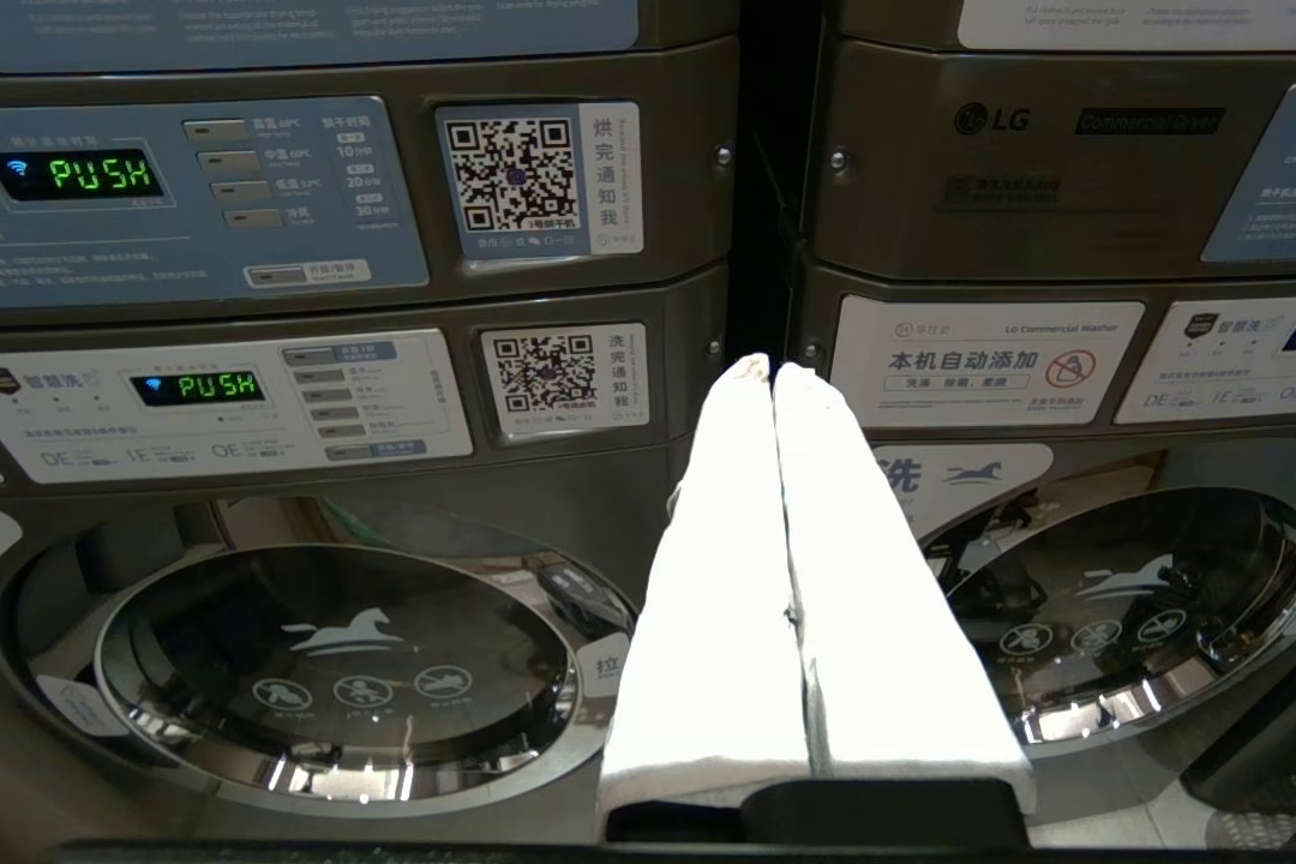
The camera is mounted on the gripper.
* **true width of the QR sticker at (514, 154) (meters):** 0.06
* **the red prohibition sign at (1074, 367) to the QR sticker at (514, 154) dist (meters):** 0.39
